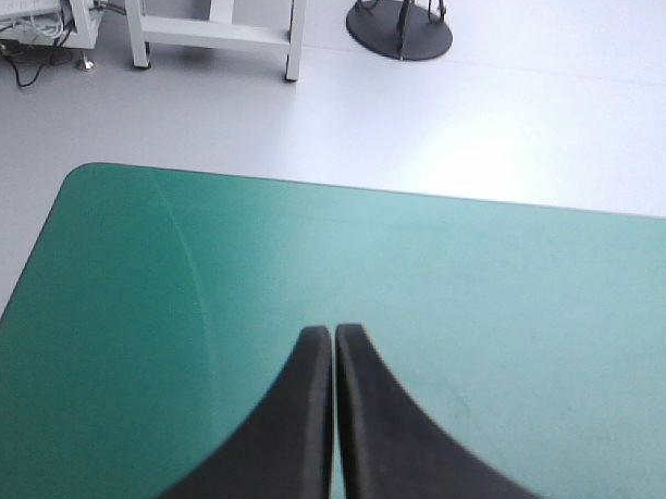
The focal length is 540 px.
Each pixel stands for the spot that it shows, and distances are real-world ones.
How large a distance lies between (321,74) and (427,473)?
86.74 inches

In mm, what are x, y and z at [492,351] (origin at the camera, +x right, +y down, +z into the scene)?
(151, 97, 521)

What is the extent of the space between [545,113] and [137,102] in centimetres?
157.8

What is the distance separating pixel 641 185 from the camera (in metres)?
1.98

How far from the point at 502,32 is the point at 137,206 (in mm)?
2496

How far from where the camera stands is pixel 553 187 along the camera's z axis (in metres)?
1.90

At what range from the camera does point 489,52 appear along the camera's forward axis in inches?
96.31

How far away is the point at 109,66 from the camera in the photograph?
196.1 centimetres

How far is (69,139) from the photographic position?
67.49 inches

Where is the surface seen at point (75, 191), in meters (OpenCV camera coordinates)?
(-0.265, -0.060, 0.554)

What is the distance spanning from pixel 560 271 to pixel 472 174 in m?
1.34

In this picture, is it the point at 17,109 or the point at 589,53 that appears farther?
the point at 589,53

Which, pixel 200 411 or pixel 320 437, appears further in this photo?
pixel 200 411

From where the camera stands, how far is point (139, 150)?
172.1 centimetres

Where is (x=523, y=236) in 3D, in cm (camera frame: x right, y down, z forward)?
(21.8, -1.5, 62.0)

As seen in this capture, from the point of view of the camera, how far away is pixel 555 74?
2.39 meters

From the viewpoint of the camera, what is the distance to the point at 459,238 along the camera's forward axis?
0.60 meters

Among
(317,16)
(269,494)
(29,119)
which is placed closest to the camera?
(269,494)

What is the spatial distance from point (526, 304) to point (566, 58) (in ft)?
7.65

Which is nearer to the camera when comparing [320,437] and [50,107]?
[320,437]

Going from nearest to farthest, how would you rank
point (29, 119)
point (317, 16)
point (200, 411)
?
1. point (200, 411)
2. point (29, 119)
3. point (317, 16)

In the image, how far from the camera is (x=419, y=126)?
2.02 meters

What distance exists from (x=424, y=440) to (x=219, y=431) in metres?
0.39
